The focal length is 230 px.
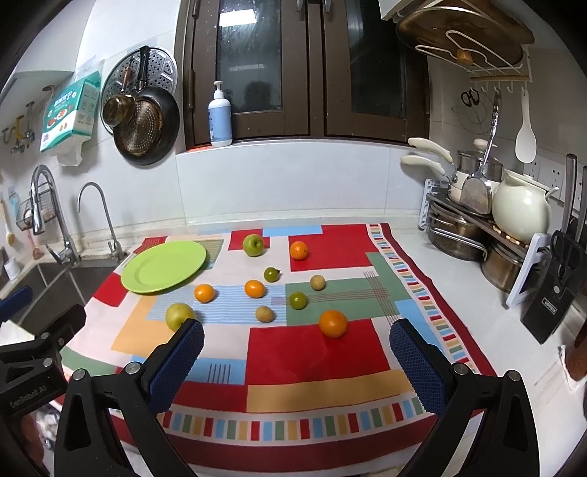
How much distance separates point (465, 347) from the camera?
0.257 metres

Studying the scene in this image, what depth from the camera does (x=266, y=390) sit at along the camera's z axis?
0.770ft

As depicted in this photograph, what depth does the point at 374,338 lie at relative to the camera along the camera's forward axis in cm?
30.2

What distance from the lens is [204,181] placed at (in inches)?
22.03

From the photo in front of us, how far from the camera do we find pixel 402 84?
1.664 ft

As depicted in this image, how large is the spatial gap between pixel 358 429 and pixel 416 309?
0.234m

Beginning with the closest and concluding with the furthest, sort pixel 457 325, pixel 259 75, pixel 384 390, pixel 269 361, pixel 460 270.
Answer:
pixel 384 390 < pixel 269 361 < pixel 457 325 < pixel 460 270 < pixel 259 75

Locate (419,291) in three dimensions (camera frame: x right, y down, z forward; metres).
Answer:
(0.237, 0.075, 0.385)

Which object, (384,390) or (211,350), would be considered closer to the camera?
(384,390)

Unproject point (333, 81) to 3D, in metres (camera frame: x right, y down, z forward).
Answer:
(0.104, -0.483, 0.502)

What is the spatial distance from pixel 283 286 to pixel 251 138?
0.429 m

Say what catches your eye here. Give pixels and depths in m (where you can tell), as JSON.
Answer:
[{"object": "green apple", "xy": [253, 245], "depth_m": 0.498}, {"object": "knife block", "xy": [554, 294]}, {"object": "patchwork cloth", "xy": [312, 360], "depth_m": 0.276}, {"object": "white teapot", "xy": [521, 213]}, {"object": "yellow-green pear", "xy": [179, 316]}, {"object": "empty green plate", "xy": [164, 266], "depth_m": 0.474}]

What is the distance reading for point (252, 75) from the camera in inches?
19.24

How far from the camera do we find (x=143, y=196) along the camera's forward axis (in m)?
0.555

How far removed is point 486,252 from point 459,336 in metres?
0.268

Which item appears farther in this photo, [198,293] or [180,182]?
[180,182]

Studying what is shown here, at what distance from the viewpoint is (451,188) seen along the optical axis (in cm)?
48.6

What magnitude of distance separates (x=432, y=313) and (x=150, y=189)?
0.761m
